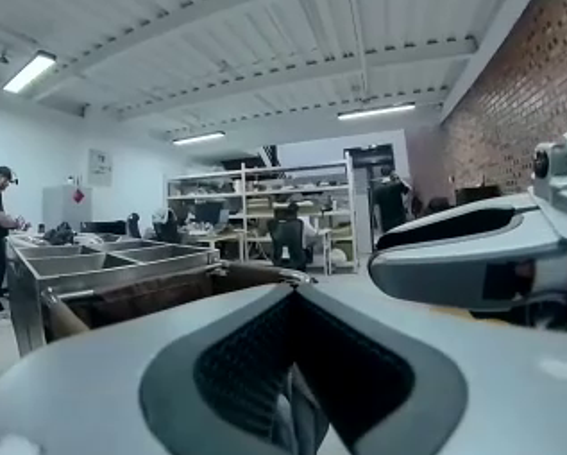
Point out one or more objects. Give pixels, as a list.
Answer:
- cloth (299,423)

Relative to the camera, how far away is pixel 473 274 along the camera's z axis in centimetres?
10.4

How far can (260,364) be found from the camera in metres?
0.096

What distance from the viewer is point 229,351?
7.9cm

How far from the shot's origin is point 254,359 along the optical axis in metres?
0.093

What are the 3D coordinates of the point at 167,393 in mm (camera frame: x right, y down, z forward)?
(-25, 38, 57)

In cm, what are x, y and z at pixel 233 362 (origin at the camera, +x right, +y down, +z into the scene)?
(-1.5, 4.2, 8.2)

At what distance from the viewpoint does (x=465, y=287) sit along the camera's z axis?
0.107 metres

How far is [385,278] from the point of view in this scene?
0.422ft

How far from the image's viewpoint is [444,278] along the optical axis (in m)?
0.111

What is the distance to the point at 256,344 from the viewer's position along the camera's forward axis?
92mm
